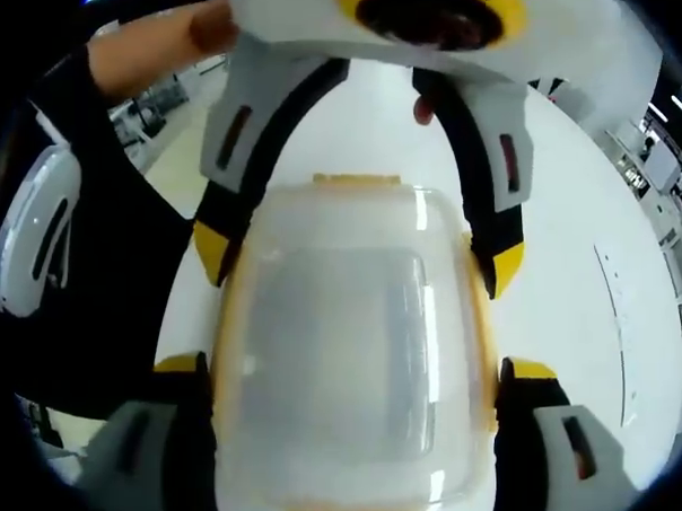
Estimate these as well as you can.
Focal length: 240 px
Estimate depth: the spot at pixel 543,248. 21.0 centimetres.
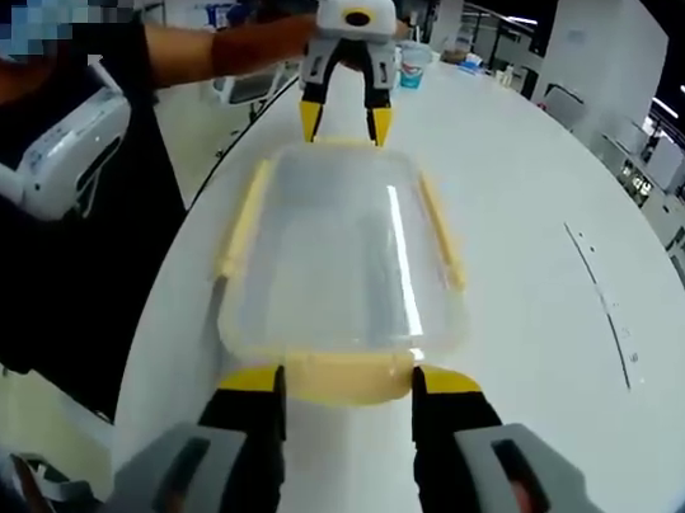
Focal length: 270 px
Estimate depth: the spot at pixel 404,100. 60.3 centimetres.
